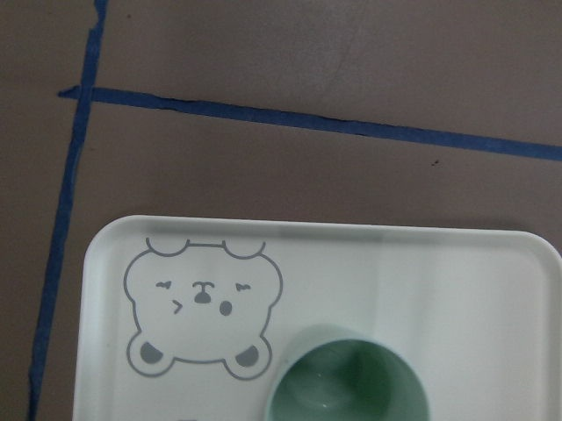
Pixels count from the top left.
At what distance from the camera does the spot at (205,299) appear? -> Approximately 27 cm.
What's the z-distance of the spot at (196,285) from the camera? -> Approximately 27 cm.
i need the depth for the spot at (547,122) -> Approximately 28 cm.
What depth does the camera see the spot at (516,335) at? -> Approximately 27 cm.
How much distance separates the camera from the spot at (441,323)? -> Approximately 27 cm.
The spot at (516,335) and the spot at (205,299): distance? -> Approximately 21 cm.
is the spot at (68,74) closer than 50 cm to the camera
Write 1 for yes and 0 for no. -> 1
